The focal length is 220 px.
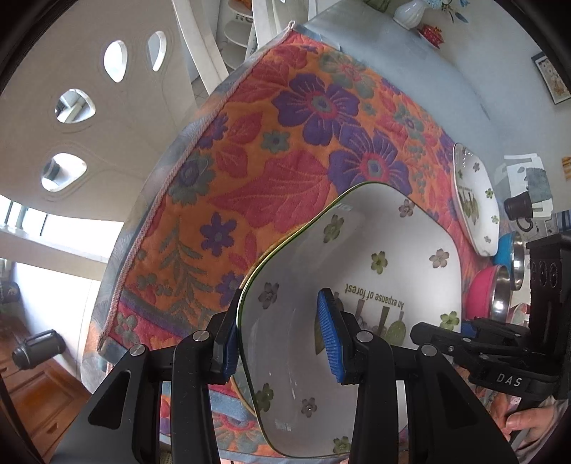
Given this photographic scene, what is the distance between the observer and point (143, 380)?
0.05 metres

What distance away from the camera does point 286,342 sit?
0.406 feet

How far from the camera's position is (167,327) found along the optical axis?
0.472 ft

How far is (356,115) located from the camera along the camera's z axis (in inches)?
8.79

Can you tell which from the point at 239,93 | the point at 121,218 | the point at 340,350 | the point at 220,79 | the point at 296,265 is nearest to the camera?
the point at 340,350

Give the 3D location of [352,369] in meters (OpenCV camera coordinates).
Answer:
(0.025, 0.048, 0.067)

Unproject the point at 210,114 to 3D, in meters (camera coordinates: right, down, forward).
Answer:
(-0.070, -0.119, 0.179)

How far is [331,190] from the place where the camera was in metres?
0.20

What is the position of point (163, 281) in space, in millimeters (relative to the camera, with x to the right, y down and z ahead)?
(-92, 33, 149)

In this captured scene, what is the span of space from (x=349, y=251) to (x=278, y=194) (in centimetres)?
7.8

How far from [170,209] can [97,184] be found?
11.5 centimetres

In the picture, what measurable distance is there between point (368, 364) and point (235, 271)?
0.12 m

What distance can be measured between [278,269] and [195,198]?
0.09 metres

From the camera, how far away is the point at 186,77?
223mm

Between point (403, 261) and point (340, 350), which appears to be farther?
point (403, 261)

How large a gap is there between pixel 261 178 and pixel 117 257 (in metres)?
0.14

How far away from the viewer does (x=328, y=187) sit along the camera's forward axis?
0.20 metres

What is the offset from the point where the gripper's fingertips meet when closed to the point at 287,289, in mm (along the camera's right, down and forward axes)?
(3, -5, -5)

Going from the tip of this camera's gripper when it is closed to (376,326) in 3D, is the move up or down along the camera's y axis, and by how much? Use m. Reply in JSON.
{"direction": "down", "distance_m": 0.032}

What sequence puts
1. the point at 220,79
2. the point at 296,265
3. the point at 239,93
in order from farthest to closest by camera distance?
the point at 220,79, the point at 239,93, the point at 296,265

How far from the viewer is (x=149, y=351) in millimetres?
67

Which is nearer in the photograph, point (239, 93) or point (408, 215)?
point (408, 215)

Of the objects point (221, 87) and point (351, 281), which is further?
point (221, 87)

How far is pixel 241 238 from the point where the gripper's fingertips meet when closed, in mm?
62

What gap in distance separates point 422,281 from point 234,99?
24.2cm

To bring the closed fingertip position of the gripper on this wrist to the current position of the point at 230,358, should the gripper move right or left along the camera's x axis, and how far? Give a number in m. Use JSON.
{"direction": "left", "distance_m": 0.020}

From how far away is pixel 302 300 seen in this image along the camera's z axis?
0.435ft
